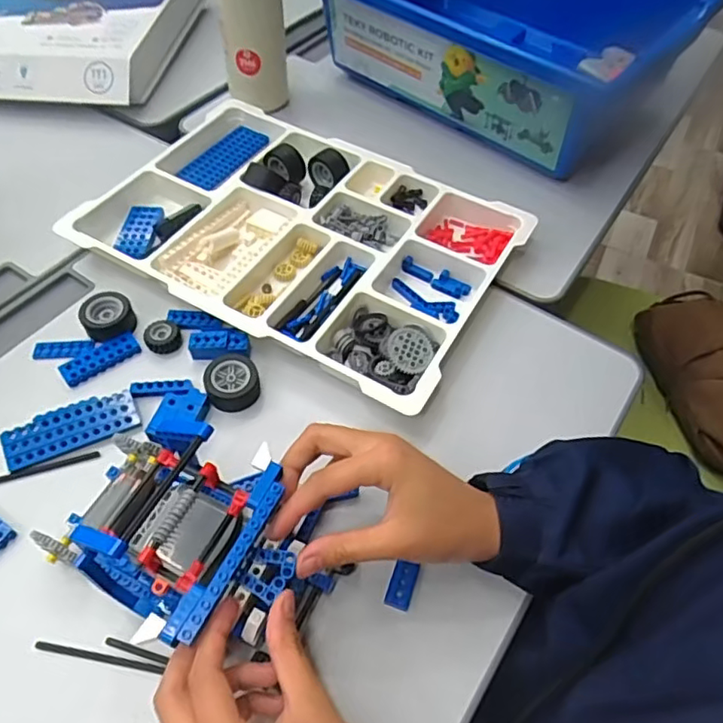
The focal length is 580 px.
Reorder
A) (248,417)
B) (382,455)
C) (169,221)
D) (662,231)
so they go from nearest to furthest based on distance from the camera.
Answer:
(382,455), (248,417), (169,221), (662,231)

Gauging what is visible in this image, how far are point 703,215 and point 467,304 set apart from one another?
53.89 inches

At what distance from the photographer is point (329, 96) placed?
0.77 metres

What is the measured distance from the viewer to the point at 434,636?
376 millimetres

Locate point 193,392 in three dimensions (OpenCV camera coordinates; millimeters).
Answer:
(-133, 24, 463)

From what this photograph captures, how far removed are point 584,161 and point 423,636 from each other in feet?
1.74

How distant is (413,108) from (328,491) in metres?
0.54

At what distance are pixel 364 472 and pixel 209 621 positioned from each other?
0.374 ft

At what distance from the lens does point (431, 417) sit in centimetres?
47.2

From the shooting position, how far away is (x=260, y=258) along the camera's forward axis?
0.53 meters

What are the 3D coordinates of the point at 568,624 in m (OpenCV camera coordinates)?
(0.129, 0.164, 0.364)

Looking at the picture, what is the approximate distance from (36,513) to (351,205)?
0.38 metres

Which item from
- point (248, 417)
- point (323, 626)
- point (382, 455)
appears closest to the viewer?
point (382, 455)

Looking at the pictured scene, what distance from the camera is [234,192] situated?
57.5 cm

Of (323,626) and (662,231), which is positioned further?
(662,231)

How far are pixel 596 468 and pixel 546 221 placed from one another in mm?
309

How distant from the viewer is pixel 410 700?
1.161ft

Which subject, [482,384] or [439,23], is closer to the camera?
[482,384]

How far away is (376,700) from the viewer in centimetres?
35.3

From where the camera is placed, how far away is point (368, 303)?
51.3 cm

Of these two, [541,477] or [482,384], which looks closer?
[541,477]

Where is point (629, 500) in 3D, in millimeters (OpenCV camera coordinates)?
(169, 88, 368)

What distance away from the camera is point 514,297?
54.2cm
